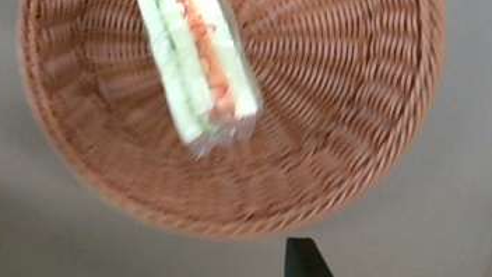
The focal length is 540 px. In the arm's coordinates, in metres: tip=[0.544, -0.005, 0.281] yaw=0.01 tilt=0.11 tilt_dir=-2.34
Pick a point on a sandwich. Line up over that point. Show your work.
Sandwich: pixel (194, 58)
Spot straight below the gripper: (169, 91)
Error right in the image ~ 0.015 m
Error up in the image ~ 0.018 m
Image right, in the arm's axes = (cos(yaw), sin(yaw)) = (cos(0.01), sin(0.01)) = (1.000, 0.010)
Image up, in the arm's axes = (-sin(yaw), cos(yaw)) = (-0.010, 1.000)
Move = error right * image right + error up * image up = 0.015 * (1.000, 0.010) + 0.018 * (-0.010, 1.000) = (0.015, 0.018) m
Target = tip + move = (0.544, -0.005) + (0.015, 0.018) = (0.559, 0.013) m
Distance to move = sqrt(0.015**2 + 0.018**2) = 0.023 m
Already lined up (within 0.02 m)? 0.023 >= 0.02, so no
